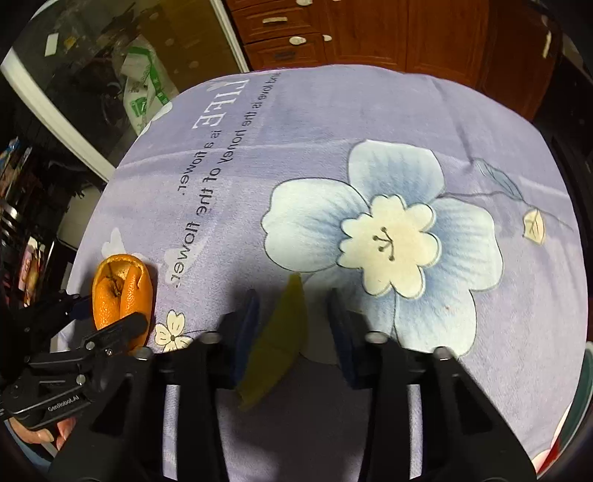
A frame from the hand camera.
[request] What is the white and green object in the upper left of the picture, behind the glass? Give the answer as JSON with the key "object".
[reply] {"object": "plastic bag"}
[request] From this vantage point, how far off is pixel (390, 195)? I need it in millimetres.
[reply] around 139 millimetres
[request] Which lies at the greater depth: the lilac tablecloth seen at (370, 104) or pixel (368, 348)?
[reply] the lilac tablecloth seen at (370, 104)
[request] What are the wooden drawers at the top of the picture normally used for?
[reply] Storing household items
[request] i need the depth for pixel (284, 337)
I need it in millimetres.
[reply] around 120 millimetres
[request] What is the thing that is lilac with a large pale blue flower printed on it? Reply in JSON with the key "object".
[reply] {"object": "tablecloth"}
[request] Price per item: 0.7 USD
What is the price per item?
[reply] 0.7 USD
